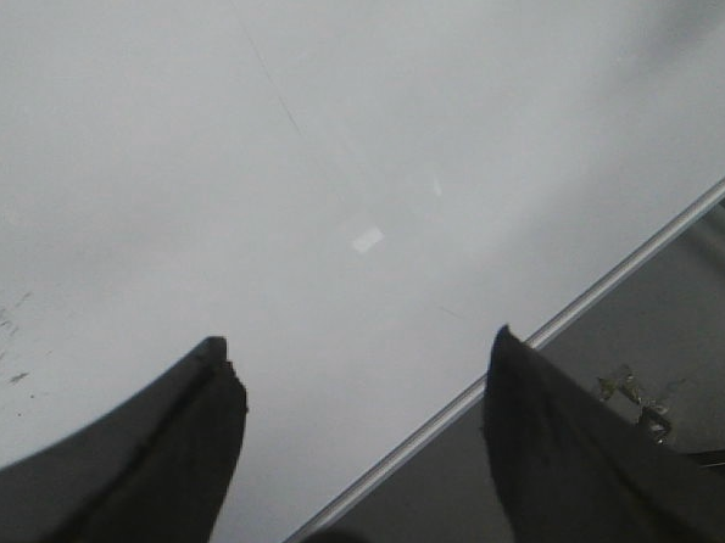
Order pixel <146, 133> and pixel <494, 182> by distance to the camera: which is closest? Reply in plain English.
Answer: Pixel <146, 133> is closer to the camera.
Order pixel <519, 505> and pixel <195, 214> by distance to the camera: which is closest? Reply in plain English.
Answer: Pixel <519, 505> is closer to the camera.
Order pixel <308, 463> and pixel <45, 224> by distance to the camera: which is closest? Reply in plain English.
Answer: Pixel <45, 224> is closer to the camera.
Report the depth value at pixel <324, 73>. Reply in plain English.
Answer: Its depth is about 28.2cm.
